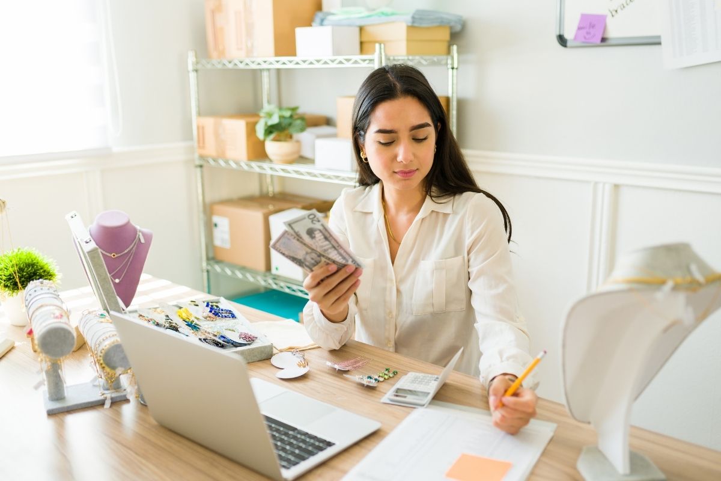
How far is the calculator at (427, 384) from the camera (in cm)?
124.6
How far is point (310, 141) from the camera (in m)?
2.959
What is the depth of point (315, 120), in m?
3.115
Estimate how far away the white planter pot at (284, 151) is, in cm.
289.8
